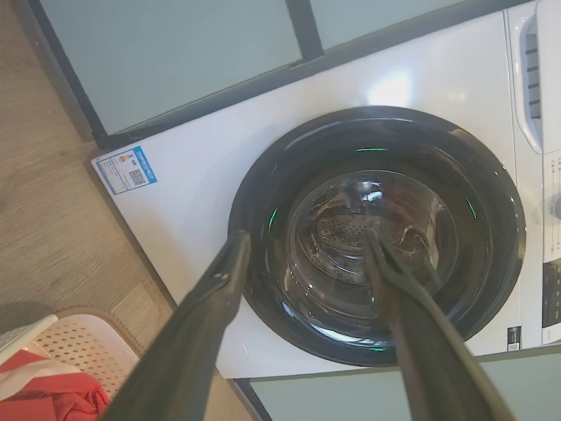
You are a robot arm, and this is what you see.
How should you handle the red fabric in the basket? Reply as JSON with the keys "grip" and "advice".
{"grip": "gentle pinch", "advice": "Pinch a loose fold and lift slowly so it doesn't snag on the basket."}
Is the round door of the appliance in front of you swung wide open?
No, it's shut.
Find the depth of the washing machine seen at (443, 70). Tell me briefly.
From the viewpoint of this photo, the washing machine seen at (443, 70) is 34.6 cm away.
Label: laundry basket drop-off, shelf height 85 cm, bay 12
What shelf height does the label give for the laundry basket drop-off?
85 cm
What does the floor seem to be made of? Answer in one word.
Wood
